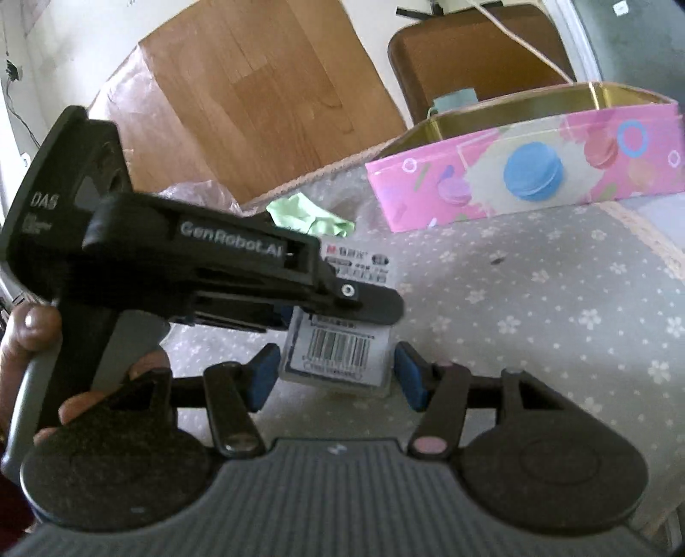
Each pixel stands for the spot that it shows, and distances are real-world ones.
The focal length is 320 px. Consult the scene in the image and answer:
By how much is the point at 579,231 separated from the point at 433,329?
0.130 meters

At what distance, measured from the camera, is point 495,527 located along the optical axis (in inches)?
1.30

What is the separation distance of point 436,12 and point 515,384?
654 millimetres

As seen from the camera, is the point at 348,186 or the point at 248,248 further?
the point at 348,186

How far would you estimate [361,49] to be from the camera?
500 millimetres

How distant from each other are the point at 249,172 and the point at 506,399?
67.9 centimetres

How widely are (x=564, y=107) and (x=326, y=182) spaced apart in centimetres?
48.0

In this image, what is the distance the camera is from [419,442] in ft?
0.189

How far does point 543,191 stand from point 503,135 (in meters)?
0.056

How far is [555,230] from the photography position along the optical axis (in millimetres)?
192

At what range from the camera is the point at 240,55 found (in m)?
0.511

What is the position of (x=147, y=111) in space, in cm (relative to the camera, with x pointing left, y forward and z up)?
(45.6, 59.3, 39.2)

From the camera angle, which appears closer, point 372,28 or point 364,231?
point 364,231

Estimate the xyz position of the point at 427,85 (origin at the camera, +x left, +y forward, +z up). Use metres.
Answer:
(-0.164, 0.500, 0.351)

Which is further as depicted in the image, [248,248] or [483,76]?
[483,76]

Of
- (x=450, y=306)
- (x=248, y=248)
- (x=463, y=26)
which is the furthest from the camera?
(x=463, y=26)

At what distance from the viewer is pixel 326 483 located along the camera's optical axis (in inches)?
1.84

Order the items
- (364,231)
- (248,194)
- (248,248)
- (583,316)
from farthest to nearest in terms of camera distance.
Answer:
(248,194), (364,231), (583,316), (248,248)

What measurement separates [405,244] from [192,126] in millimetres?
584

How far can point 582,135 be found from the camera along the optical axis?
0.560 ft

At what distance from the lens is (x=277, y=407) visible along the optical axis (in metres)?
0.168

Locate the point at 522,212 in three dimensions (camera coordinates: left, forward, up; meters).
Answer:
(-0.153, 0.232, 0.053)

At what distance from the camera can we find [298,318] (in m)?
0.135
